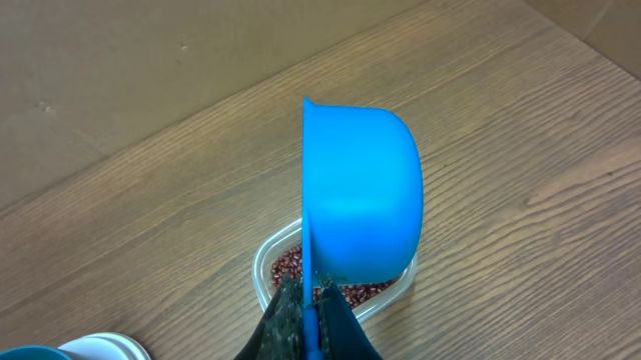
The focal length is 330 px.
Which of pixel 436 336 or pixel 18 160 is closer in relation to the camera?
pixel 436 336

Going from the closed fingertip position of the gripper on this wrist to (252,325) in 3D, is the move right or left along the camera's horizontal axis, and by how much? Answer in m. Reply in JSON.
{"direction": "left", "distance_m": 0.075}

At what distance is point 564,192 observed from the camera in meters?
0.397

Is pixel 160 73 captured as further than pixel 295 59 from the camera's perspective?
No

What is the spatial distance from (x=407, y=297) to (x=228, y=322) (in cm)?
20.9

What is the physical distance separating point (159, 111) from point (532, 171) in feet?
1.756

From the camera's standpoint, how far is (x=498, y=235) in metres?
0.385

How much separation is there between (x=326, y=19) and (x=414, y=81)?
17.0 cm

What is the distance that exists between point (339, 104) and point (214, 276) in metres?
0.303

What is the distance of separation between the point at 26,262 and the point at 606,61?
88.2 cm

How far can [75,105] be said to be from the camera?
43.1 cm

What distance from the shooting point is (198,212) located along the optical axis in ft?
1.479

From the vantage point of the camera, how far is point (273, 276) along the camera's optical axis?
14.09 inches

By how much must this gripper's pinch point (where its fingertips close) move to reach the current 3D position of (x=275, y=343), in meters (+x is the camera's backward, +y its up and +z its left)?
(0.036, 0.005, 0.007)

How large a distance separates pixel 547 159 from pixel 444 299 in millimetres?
232

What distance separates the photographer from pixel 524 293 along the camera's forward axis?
0.354m

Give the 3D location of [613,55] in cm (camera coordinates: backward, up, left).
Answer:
(-47.0, 17.9, -43.1)

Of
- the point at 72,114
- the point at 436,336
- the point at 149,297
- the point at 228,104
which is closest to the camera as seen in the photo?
the point at 436,336

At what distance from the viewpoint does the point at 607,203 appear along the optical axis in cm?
38.5

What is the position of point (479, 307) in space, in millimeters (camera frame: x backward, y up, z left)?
(-354, -142, -177)

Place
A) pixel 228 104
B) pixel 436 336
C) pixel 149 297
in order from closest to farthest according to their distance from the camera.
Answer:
pixel 436 336, pixel 149 297, pixel 228 104

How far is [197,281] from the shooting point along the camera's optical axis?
0.408 m

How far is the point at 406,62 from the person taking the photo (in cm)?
52.1

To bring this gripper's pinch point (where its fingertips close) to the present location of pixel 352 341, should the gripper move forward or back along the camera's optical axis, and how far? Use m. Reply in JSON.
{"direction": "back", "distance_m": 0.036}

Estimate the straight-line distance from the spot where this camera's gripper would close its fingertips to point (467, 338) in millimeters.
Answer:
325

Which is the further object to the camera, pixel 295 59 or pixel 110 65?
pixel 295 59

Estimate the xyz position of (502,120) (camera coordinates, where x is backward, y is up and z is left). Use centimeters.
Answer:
(-45.3, 8.1, -25.9)
